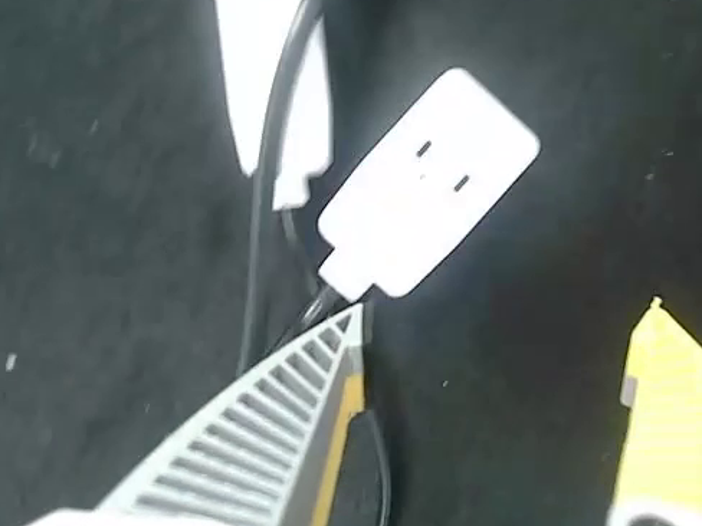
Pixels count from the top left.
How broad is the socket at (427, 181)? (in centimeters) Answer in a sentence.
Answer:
Measured across, the socket at (427, 181) comes to 2.9cm.
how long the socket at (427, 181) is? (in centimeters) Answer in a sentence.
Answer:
Tip to tip, the socket at (427, 181) measures about 5.9cm.
